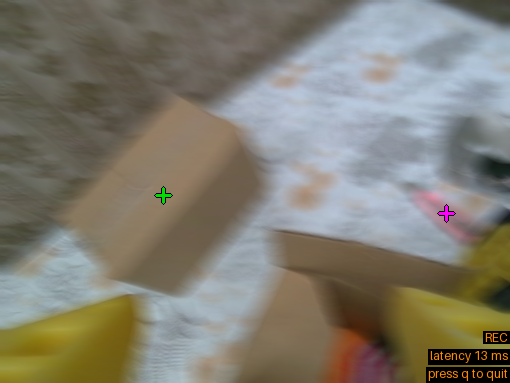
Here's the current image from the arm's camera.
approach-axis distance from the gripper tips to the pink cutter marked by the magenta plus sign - 30.7cm.
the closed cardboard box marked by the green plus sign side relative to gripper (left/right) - Left.
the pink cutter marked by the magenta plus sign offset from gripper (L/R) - Right: 26.2cm.
